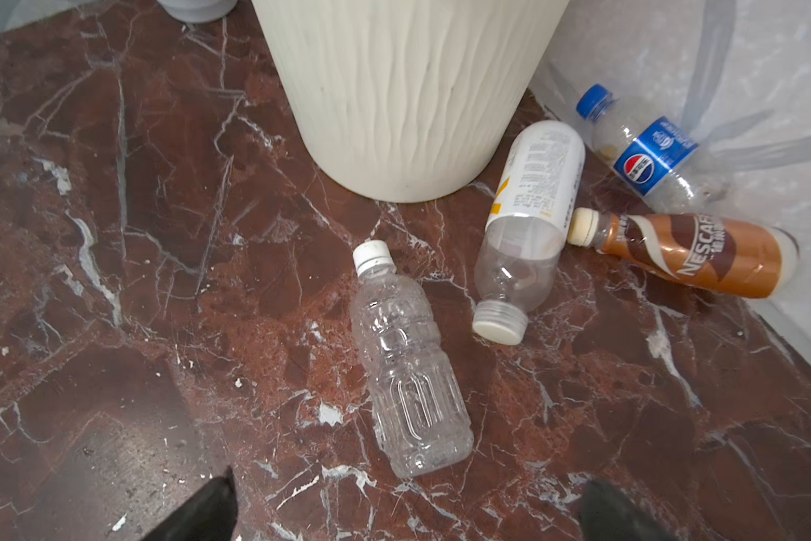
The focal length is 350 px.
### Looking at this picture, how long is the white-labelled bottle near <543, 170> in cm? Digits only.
18.5

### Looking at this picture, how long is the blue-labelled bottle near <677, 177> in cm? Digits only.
15.5

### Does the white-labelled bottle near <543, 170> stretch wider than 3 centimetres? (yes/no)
yes

